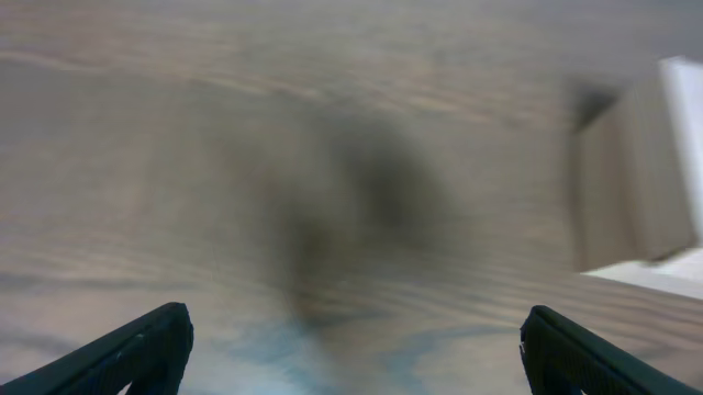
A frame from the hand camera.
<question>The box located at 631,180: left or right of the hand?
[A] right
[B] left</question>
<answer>A</answer>
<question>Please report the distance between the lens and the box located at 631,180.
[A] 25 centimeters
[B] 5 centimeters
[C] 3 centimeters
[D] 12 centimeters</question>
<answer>A</answer>
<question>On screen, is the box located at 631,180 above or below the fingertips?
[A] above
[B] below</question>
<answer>A</answer>
